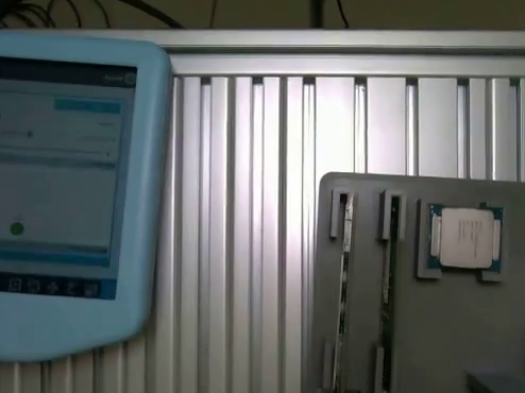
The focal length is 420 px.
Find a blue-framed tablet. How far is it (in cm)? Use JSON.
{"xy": [66, 112], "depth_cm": 29.3}
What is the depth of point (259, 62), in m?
0.32
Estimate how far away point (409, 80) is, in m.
0.33
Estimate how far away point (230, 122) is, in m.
0.33
